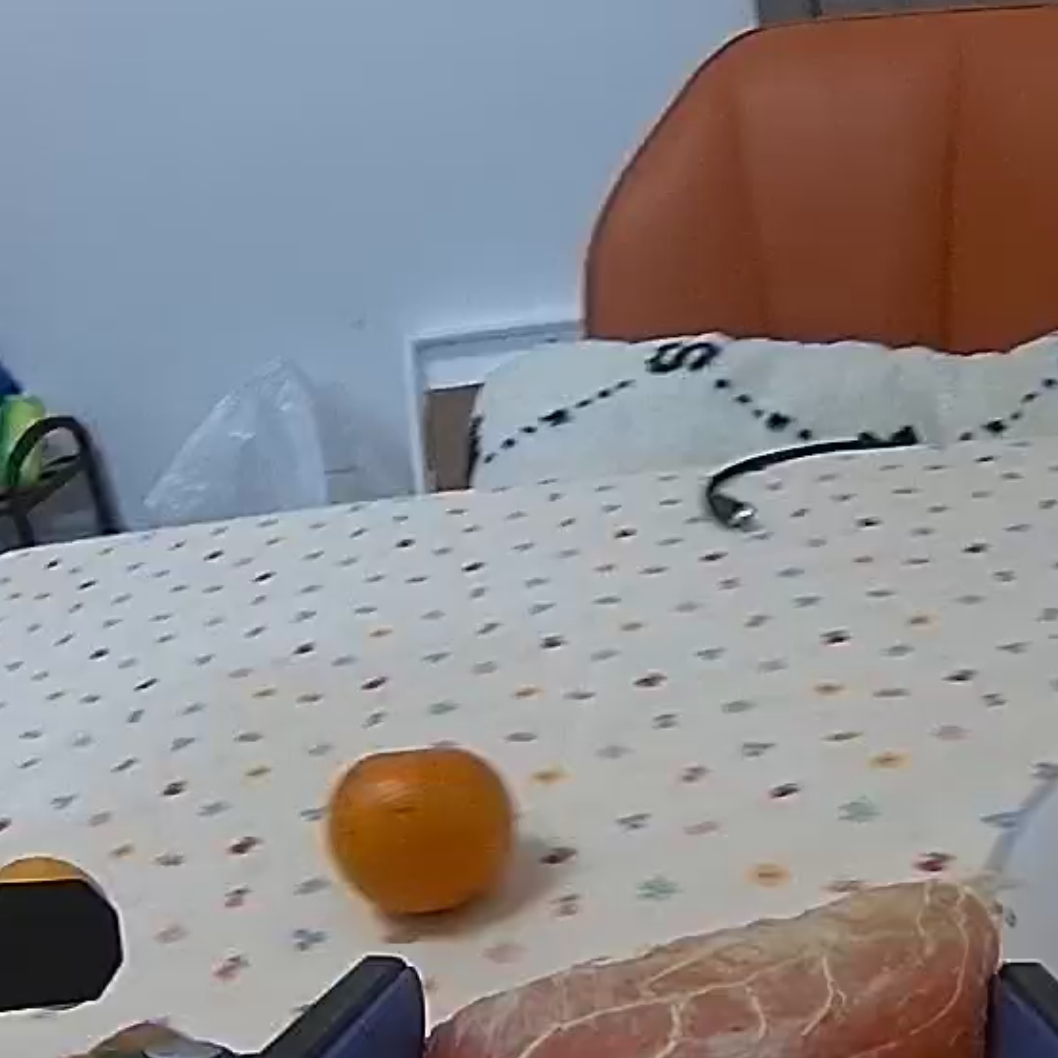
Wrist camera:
Query: Which side edge of the image is the peeled pinkish citrus segment @ (x=708, y=1049) not nearer to than the larger orange mandarin @ (x=422, y=830), right or left?
Result: Left
Query: Were the wrist camera rolled upside down about its lens axis, would the peeled pinkish citrus segment @ (x=708, y=1049) show up to the left or right of the larger orange mandarin @ (x=422, y=830)?
Result: Left
